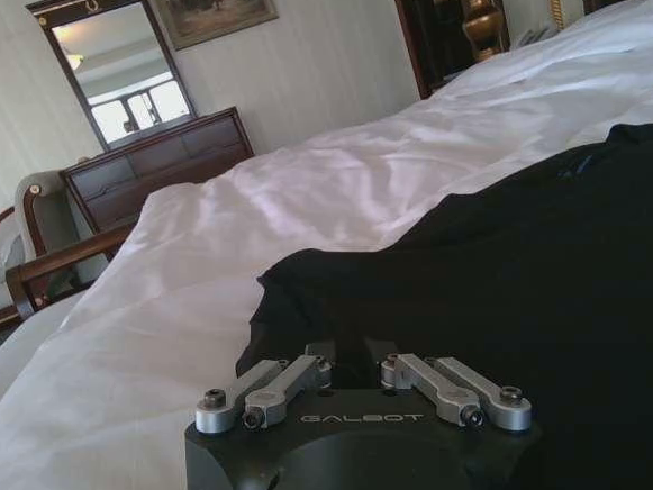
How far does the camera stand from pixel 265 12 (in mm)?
3241

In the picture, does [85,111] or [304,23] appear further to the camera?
[304,23]

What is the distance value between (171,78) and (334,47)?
1.252 m

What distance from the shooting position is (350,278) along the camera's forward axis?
30.2 cm

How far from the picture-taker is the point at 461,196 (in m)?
0.368

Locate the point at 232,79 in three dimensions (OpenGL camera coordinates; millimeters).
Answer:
(-697, 1224, -3272)

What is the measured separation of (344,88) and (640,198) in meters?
3.485

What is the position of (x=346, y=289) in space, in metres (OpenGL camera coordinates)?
(0.013, -0.029, -0.290)

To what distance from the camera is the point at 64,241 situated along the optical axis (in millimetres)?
2750

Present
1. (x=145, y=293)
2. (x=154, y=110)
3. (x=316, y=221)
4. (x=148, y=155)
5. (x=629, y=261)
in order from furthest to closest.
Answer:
(x=154, y=110)
(x=148, y=155)
(x=316, y=221)
(x=145, y=293)
(x=629, y=261)

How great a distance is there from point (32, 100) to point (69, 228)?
899mm

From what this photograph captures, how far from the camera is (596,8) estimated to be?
77.07 inches

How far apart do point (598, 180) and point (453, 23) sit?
3692 millimetres

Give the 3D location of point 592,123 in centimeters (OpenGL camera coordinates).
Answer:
(30.2, 13.8, -50.2)

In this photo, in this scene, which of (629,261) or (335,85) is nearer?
(629,261)

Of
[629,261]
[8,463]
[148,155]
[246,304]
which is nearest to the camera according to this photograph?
[8,463]

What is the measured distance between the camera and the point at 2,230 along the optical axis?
9.418ft

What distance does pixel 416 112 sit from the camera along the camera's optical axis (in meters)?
1.356

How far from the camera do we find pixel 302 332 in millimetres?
251

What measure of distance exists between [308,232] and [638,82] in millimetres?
539

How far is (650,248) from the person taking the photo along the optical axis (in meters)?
0.219

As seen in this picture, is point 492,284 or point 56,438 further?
point 492,284

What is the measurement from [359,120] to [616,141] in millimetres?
3370
